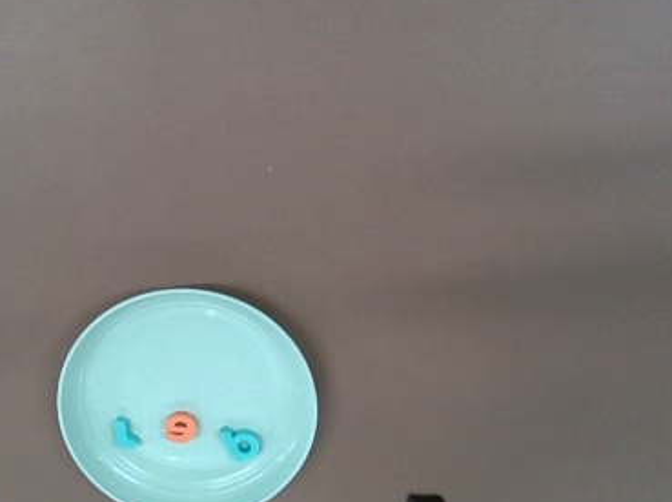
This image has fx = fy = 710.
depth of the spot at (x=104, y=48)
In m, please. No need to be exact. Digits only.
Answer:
0.47
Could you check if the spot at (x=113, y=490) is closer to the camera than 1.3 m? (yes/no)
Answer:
yes
